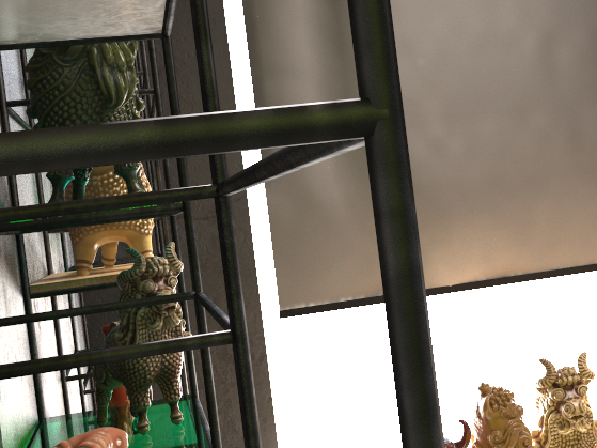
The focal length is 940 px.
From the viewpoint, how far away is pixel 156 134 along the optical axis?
0.24 m

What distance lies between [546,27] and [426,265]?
110 cm

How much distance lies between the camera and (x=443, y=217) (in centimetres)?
367

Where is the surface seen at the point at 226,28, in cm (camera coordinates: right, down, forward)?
(-29, -79, 384)

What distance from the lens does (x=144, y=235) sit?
1858mm

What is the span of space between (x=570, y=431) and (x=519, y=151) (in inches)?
46.5

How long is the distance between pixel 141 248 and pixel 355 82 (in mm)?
1941

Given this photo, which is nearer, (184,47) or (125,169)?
(125,169)

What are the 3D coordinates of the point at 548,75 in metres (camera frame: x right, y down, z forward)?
(1.02, -0.61, 3.79)

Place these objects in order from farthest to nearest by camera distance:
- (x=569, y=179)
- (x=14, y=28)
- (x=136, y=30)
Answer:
(x=569, y=179) > (x=136, y=30) > (x=14, y=28)

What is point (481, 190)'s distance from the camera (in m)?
3.71

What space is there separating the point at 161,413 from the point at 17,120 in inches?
26.5

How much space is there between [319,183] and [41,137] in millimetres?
3381

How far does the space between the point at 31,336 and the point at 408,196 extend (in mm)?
1514

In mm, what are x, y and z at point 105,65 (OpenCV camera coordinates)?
(-265, -218, 1323)

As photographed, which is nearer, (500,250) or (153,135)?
(153,135)

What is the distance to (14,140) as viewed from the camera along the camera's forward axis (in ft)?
0.77

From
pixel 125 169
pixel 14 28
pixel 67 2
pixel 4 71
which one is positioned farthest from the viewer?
pixel 4 71

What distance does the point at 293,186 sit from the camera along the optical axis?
3597mm

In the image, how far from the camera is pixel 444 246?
3679 mm

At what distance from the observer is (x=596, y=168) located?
12.5 ft

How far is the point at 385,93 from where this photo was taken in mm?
250

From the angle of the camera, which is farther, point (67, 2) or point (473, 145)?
point (473, 145)
